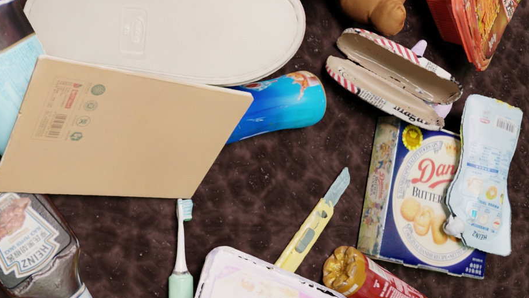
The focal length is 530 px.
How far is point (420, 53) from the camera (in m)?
0.685
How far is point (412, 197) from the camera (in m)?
0.672
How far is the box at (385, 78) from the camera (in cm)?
64.9
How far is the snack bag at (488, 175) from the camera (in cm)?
68.1
